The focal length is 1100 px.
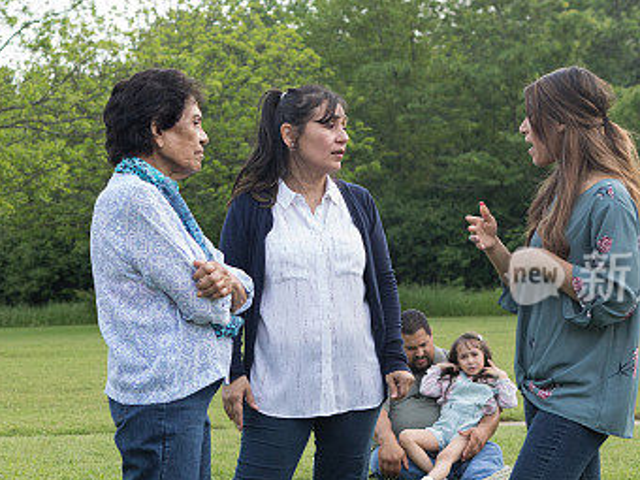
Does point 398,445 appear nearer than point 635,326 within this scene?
No

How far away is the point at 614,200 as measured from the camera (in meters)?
3.61

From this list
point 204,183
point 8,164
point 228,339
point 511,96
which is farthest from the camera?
point 511,96

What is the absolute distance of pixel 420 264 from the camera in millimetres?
43093

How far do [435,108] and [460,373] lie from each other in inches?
1488

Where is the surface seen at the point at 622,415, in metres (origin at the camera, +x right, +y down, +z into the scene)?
(0.94, 0.55, 3.62)

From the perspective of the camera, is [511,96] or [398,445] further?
[511,96]

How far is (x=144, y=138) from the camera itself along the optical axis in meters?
3.47

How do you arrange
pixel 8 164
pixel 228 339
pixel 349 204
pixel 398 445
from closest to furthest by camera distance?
1. pixel 228 339
2. pixel 349 204
3. pixel 398 445
4. pixel 8 164

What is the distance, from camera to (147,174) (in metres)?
3.39

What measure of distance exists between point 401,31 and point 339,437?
42610mm

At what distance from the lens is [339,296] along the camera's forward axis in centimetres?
404

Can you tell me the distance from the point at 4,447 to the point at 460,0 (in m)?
40.8

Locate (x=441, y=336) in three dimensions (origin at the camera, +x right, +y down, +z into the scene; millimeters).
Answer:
(2675, 2157, 25225)

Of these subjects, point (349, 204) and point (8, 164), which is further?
point (8, 164)

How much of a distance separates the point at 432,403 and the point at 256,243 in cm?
398

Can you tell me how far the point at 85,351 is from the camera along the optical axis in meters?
23.1

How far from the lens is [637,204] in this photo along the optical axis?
373cm

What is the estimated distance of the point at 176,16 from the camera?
133 ft

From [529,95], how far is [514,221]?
136 ft

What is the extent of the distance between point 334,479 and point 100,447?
5.56 m

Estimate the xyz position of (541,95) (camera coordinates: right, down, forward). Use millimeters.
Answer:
(725, -480, 3821)

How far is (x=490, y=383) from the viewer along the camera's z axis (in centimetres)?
754
